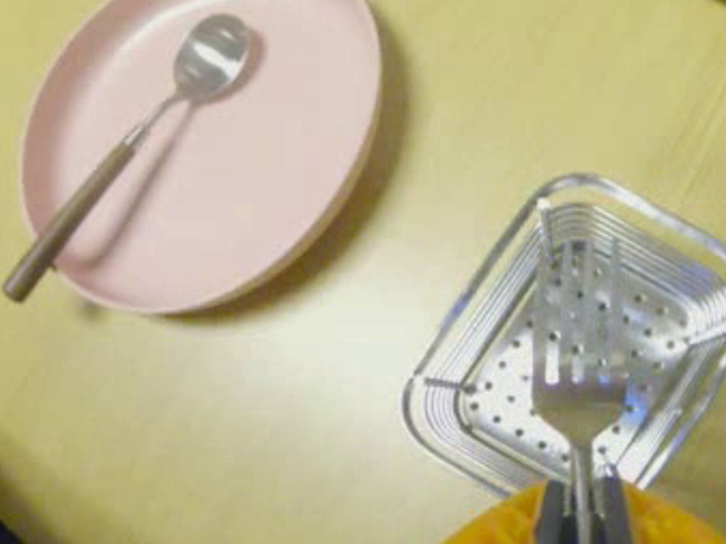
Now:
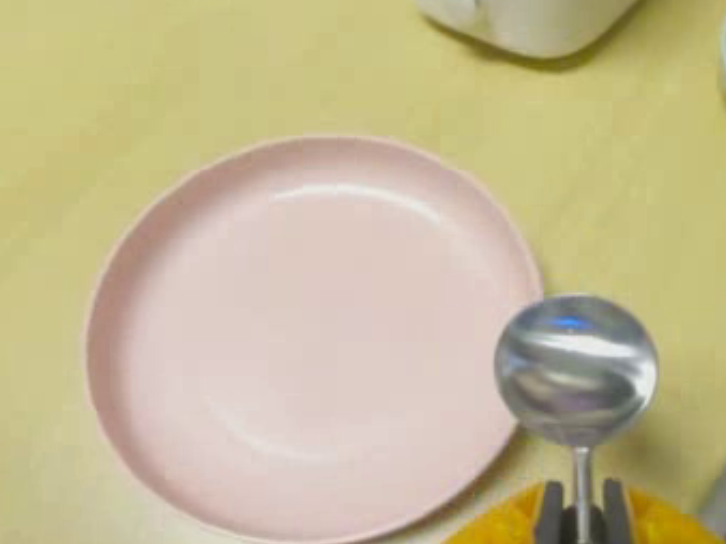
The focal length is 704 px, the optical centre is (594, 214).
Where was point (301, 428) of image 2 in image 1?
[184, 215]
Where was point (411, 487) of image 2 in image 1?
[256, 264]
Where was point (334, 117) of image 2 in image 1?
out of view
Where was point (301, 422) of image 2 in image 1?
[185, 210]
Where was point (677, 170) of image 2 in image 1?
out of view
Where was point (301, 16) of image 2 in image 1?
out of view
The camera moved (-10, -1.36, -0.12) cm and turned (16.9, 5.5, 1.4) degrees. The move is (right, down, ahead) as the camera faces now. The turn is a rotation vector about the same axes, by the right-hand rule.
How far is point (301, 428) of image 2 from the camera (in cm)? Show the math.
In image 1: (184, 215)
Lens distortion: too large to triangulate
Depth by eye ≈ 26.4 cm
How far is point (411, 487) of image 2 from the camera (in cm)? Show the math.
In image 1: (256, 264)
Lens distortion: too large to triangulate
Depth by eye ≈ 24.6 cm
